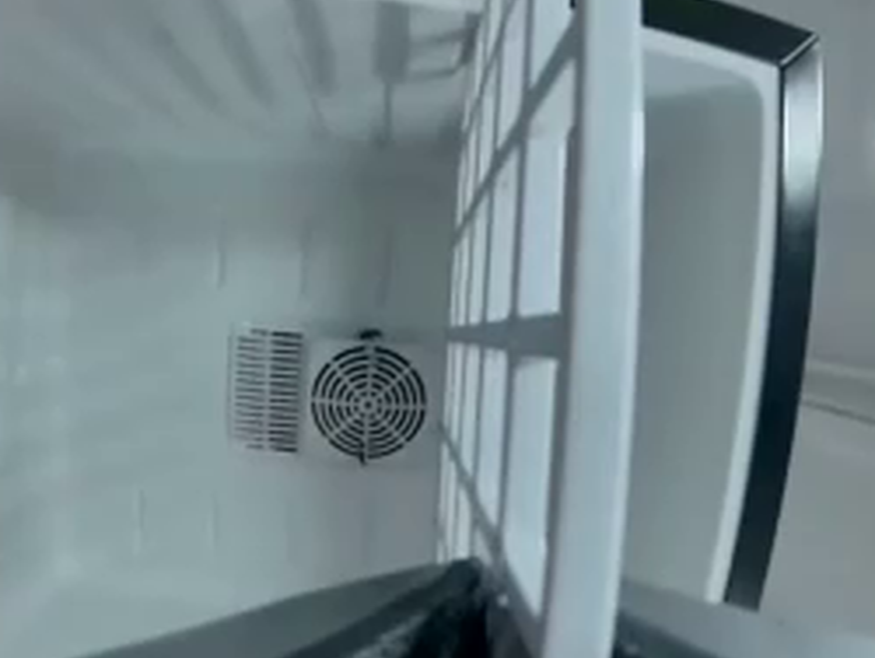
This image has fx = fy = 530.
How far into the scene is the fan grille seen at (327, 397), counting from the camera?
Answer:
Maybe 35.1 centimeters.
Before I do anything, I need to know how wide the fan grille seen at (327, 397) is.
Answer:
About 8.1 centimeters, judging by the image.
